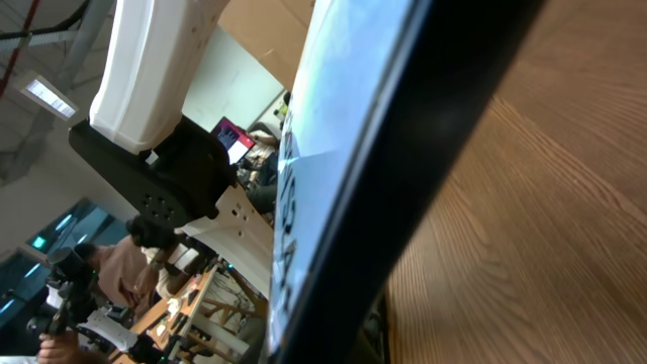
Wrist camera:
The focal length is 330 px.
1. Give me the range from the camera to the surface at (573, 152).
It's 484 millimeters away.
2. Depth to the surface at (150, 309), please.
Its depth is about 2164 millimeters.
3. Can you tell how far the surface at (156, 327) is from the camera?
It's 1760 millimeters away.
